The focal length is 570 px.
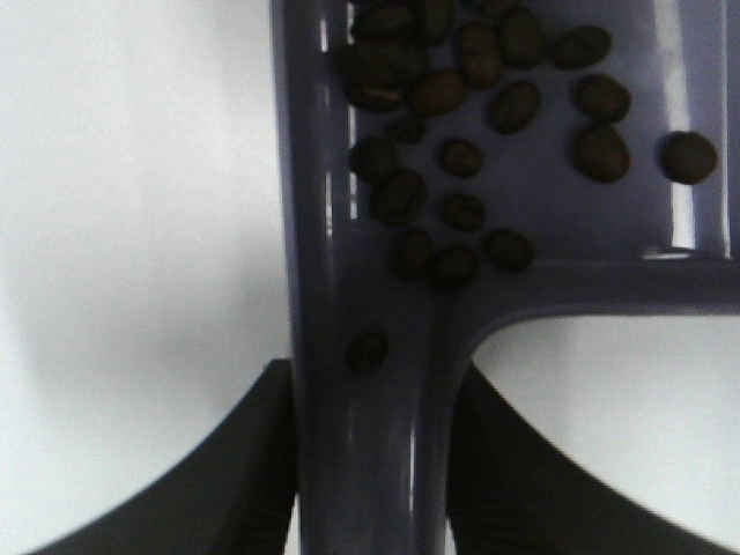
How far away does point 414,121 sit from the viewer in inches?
4.18

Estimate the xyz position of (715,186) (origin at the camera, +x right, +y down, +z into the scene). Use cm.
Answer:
(6.9, -1.3, 11.5)

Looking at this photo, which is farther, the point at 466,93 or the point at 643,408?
the point at 643,408

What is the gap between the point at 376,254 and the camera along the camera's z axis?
0.11 meters

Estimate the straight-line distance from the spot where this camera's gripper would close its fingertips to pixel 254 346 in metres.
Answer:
0.03

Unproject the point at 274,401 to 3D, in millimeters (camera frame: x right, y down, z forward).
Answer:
(-16, 26, 98)

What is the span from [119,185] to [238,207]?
0.02 metres

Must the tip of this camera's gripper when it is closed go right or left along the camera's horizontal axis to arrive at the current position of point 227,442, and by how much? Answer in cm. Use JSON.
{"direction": "left", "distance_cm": 2.1}

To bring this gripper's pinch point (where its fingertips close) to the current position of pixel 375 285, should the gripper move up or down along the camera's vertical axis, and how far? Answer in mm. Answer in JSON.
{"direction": "up", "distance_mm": 25}

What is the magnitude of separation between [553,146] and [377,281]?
43mm

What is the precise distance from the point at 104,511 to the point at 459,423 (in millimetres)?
90

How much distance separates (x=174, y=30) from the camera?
0.11 meters

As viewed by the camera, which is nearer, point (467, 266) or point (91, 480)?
point (467, 266)

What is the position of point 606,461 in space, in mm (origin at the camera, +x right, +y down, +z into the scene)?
(55, 48, 132)

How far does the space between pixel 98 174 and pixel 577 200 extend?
9.5cm

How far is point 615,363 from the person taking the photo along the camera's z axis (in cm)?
12.5

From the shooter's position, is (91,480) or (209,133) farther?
(91,480)

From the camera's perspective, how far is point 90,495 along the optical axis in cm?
13.5

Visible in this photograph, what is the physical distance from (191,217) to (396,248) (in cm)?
4.2

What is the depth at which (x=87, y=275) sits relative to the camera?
0.12m

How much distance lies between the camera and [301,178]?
110 millimetres

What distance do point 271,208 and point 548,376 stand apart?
2.76 inches

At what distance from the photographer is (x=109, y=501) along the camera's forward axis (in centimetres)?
13.5

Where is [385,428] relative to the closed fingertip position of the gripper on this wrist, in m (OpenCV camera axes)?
(0.004, 0.006, 0.002)

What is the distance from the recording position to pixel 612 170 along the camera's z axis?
110 millimetres
